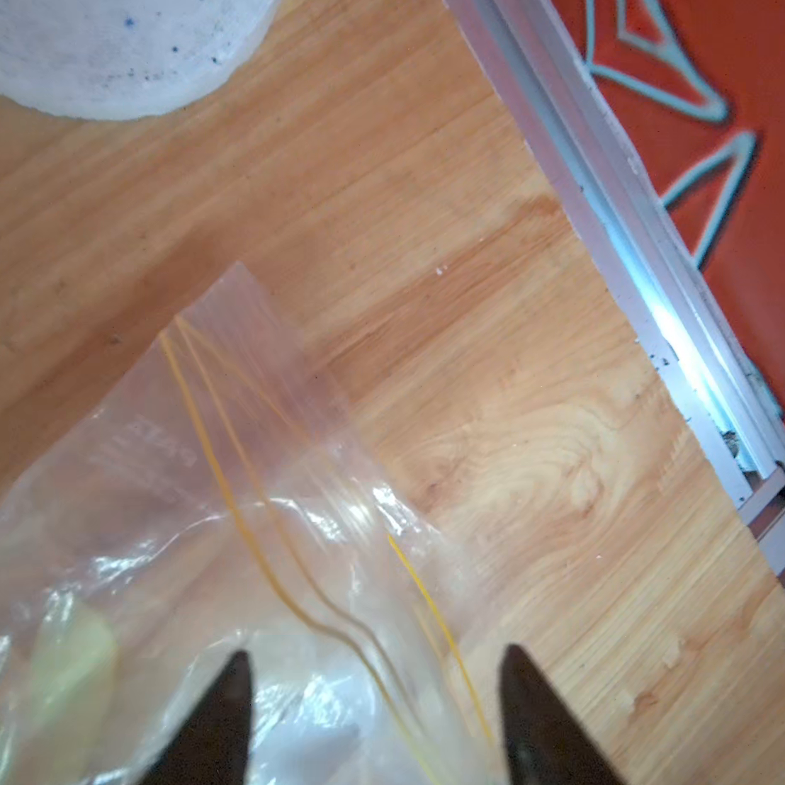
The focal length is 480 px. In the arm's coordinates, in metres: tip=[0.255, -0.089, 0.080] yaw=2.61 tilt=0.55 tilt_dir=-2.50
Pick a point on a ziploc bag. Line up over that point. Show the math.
Ziploc bag: at (207, 527)
Going straight down, the gripper lands at: (337, 574)
Gap right in the image ≈ -0.042 m
Gap up in the image ≈ 0.016 m
Image right, in the arm's axes = (cos(yaw), sin(yaw)) = (cos(2.61), sin(2.61)) = (-0.862, 0.507)
Image up, in the arm's axes = (-sin(yaw), cos(yaw)) = (-0.507, -0.862)
Move = gap right · image right + gap up · image up = -0.042 · (-0.862, 0.507) + 0.016 · (-0.507, -0.862) = (0.028, -0.035) m
Goal = tip + move = (0.255, -0.089) + (0.028, -0.035) = (0.283, -0.124) m
Distance to move = √(0.028² + (-0.035)²) = 0.045 m
Lined up before moving (within 0.02 m)? 0.045 ≥ 0.02, so no
